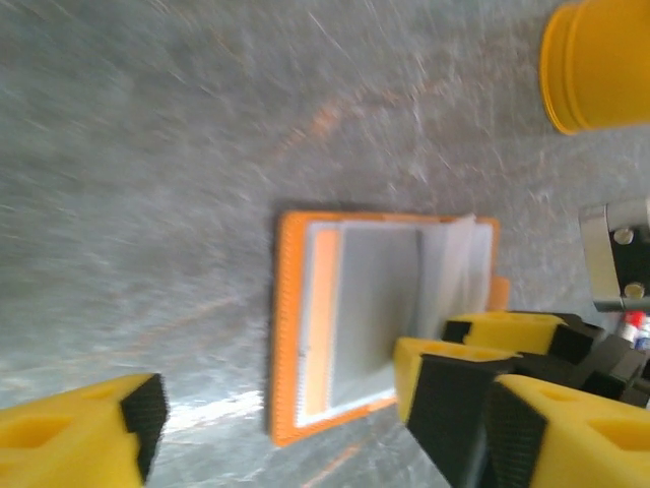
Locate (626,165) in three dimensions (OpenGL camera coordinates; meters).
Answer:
(0.299, 0.078, -0.387)

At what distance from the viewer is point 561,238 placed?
32.4 cm

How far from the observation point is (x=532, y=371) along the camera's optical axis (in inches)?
5.58

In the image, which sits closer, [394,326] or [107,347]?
[107,347]

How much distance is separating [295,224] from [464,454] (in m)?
0.11

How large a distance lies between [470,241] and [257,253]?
132mm

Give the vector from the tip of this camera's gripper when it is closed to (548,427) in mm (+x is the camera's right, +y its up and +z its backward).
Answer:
(39, 3, 24)

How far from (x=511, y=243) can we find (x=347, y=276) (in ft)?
0.51

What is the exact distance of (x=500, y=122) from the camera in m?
0.26

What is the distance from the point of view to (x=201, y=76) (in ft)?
0.48

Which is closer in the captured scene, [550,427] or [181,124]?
[550,427]

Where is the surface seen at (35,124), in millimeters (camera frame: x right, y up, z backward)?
(-86, 36, -119)

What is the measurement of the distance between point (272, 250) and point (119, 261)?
6.0 centimetres

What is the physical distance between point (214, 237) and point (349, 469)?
0.15m

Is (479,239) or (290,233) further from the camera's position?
(479,239)

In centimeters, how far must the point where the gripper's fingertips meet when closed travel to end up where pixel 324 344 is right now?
8.8

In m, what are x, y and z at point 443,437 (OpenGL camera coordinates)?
(0.051, -0.079, -0.163)

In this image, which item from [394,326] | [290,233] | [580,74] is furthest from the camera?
[580,74]

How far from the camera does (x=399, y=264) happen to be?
0.667 feet

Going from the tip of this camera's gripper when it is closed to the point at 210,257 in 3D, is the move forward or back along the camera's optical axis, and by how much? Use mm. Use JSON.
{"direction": "forward", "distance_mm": 62}

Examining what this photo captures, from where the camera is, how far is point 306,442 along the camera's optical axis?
7.61 inches

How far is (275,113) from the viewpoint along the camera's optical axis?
0.540 ft

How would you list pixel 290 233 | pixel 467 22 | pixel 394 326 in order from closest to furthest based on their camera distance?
pixel 290 233 → pixel 394 326 → pixel 467 22

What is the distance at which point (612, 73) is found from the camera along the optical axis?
9.64 inches

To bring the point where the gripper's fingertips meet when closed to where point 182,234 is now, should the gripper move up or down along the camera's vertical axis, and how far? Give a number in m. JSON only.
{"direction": "up", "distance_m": 0.039}

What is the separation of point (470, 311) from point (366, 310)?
0.08 m

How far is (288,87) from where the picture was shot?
167 mm
